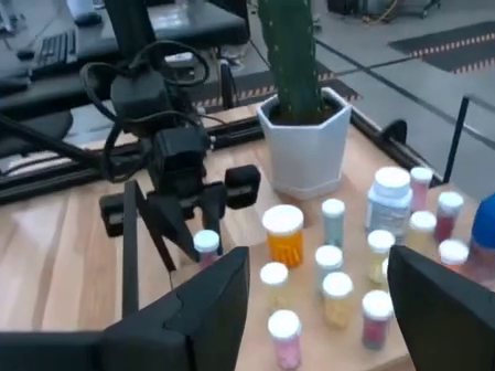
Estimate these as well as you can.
To set a block down between the wide white cap at (283, 216) and the bottle at (390, 192) in the image, which side of the wide white cap at (283, 216) should it go on, right or left?
Answer:
right
Gripper's trailing side when heading for the bottle at (390, 192), camera view: left or right?
Answer:
left
